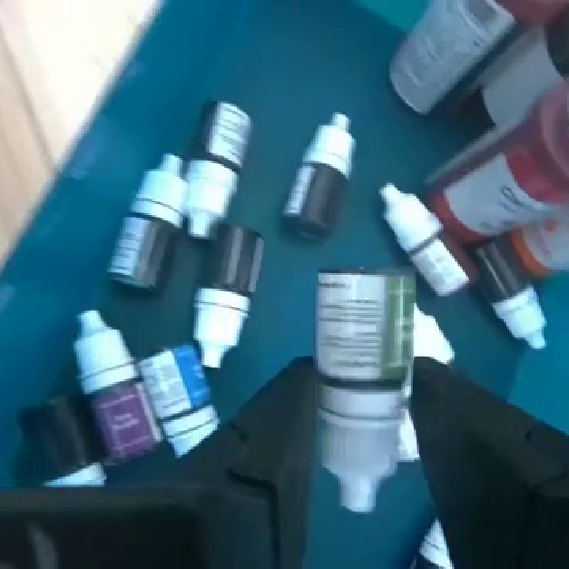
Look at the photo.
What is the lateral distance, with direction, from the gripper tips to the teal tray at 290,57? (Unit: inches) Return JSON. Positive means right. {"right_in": -0.8}
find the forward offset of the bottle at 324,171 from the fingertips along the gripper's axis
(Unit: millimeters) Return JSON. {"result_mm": 94}
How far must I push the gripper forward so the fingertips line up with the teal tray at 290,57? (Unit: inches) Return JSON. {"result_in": 5.3}
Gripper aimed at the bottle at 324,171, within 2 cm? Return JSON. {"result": false}
